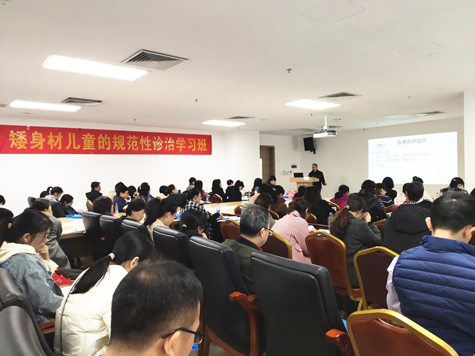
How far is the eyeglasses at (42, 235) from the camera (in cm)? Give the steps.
Endpoints: (36, 235), (50, 235)
Actual size ≈ 8.7 cm
Size in pixels = 50 − 36 = 14 px
Focal length ≈ 320 px
Distance = focal length × actual size / size in pixels = 320 × 8.7 / 14 = 198.9 cm
